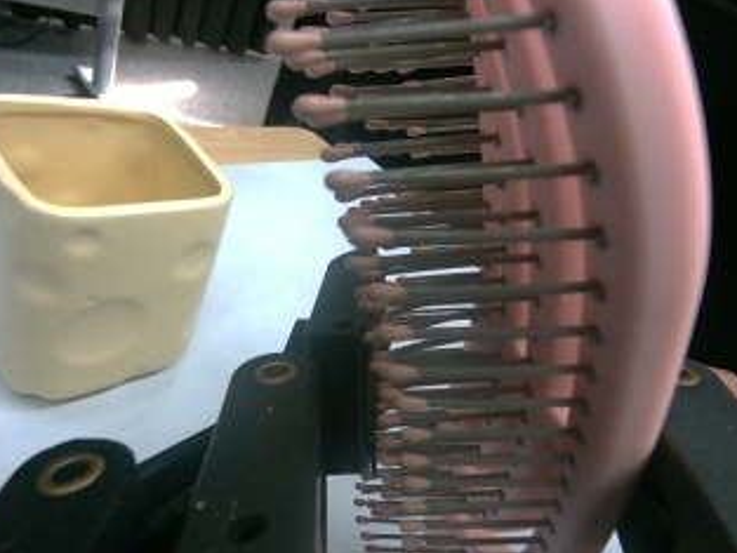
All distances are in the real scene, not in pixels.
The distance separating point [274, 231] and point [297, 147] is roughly 20.9 cm.
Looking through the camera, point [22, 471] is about 6.0 cm away.
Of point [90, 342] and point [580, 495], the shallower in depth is point [580, 495].
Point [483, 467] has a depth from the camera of 7.6 cm.
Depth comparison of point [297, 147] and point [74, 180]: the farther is point [297, 147].
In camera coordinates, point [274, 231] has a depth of 41.2 cm.
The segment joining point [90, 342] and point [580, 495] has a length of 21.0 cm.
